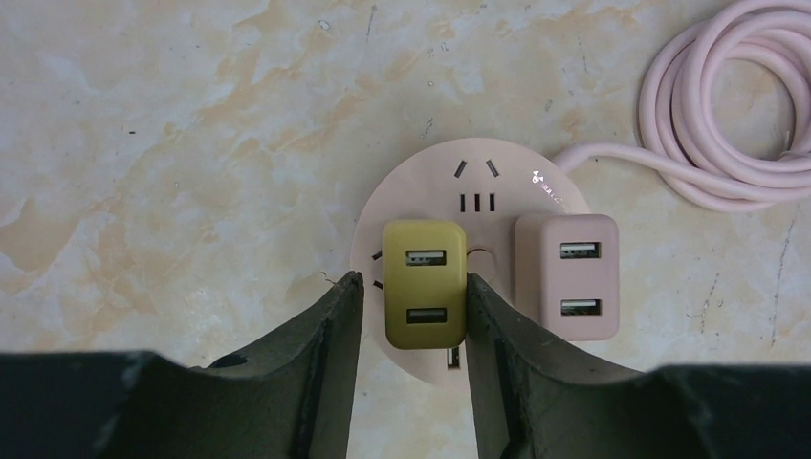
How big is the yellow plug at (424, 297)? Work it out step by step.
True span ≈ 3.9 cm
Opposite edges: (424, 220), (424, 348)
Span in pixels = 348 - 220 = 128 px
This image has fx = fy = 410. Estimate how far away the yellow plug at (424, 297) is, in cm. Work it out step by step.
Distance from the camera = focal length · true span / span in pixels = 410 · 3.9 / 128 = 12.5 cm
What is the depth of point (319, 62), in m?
0.195
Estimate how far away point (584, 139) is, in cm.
20.5
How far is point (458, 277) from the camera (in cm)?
12.6
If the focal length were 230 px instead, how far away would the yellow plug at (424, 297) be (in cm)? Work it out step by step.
Distance from the camera = focal length · true span / span in pixels = 230 · 3.9 / 128 = 7.0 cm
